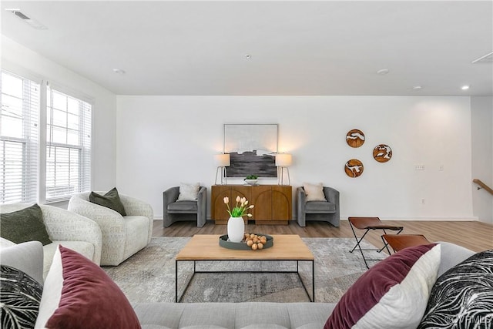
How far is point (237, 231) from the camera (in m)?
2.559
